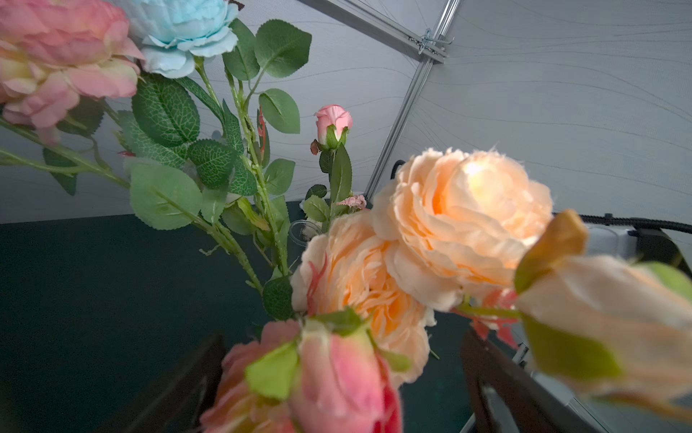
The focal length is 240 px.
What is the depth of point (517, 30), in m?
0.65
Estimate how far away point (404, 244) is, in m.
0.10
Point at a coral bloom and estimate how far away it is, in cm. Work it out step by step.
Pixel: (351, 280)
Endpoints: (309, 243), (425, 329)
Size in the image = √((425 - 309)² + (329 - 243)²) = 144 px
Physical size ≈ 6.5 cm
Distance from the camera = focal length · physical size / size in the image = 240 · 6.5 / 144 = 10.8 cm
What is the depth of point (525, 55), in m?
0.64
